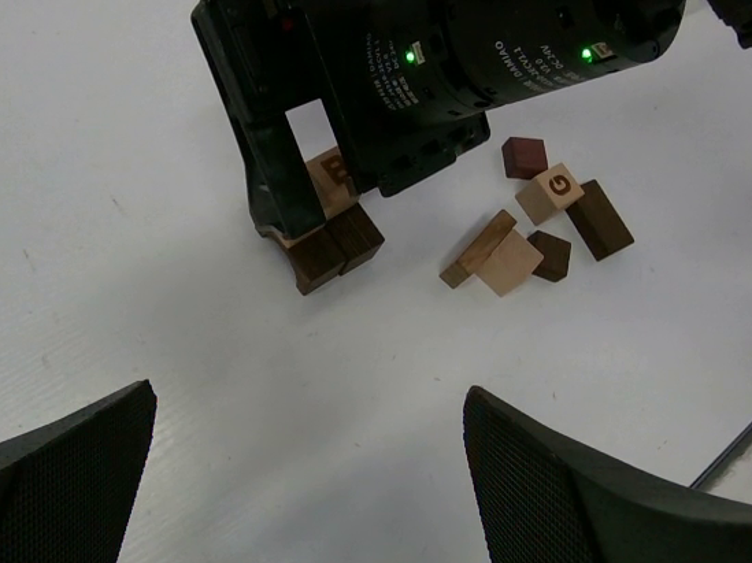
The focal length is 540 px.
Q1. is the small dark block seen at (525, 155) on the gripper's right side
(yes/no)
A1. Yes

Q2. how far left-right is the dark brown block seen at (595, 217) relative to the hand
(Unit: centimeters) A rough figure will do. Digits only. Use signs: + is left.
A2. -21

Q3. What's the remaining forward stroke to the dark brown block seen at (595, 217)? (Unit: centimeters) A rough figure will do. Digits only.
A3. 25

